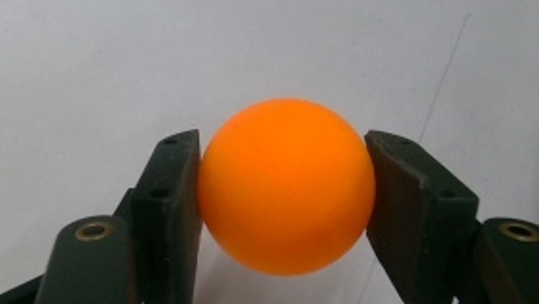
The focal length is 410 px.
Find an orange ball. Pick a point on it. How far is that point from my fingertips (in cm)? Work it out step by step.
Where the fingertips would meet: pixel (274, 183), depth ≈ 10.8 cm
Orange ball: pixel (287, 183), depth ≈ 7.8 cm
Forward = object depth - fingertip depth = 7.8 - 10.8 = -3.0 cm
Right of the fingertips ≈ 0.1 cm
Down from the fingertips ≈ 0.1 cm
Total distance = √(forward² + right² + down²) = √((-3.0)² + 0.1² + 0.1²) = 3.0 cm
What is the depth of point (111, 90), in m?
0.16
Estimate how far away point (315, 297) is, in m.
0.14
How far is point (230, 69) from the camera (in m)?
0.18
